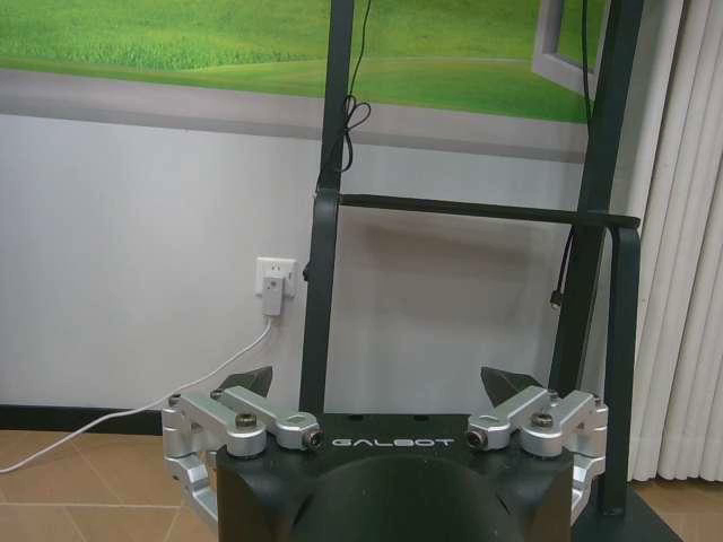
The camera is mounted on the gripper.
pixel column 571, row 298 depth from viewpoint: 89.4 centimetres
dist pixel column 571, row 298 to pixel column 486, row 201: 27.2 centimetres
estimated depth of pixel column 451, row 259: 100.2 centimetres
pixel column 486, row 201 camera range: 98.0 centimetres
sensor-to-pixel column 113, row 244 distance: 94.1 centimetres
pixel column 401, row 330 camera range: 102.7 centimetres
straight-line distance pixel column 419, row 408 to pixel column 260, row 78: 82.1 centimetres
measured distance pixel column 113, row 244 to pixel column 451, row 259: 73.8 centimetres
